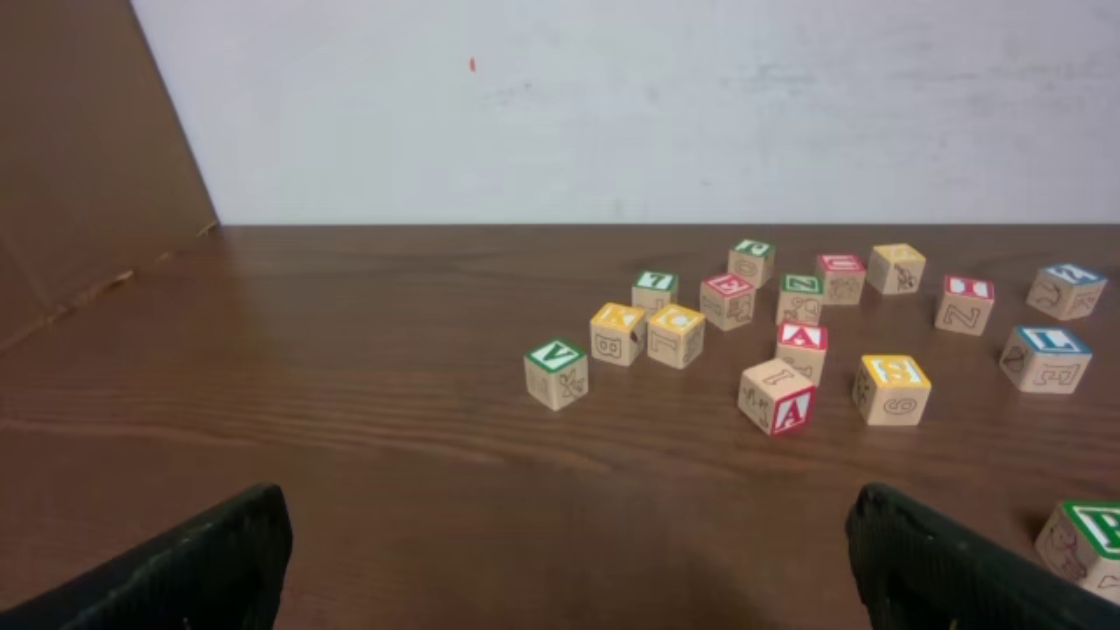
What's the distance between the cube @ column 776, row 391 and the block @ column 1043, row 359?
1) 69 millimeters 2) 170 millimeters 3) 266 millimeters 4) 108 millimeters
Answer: 2)
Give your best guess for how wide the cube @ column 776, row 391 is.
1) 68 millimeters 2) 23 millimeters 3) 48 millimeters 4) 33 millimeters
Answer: 3)
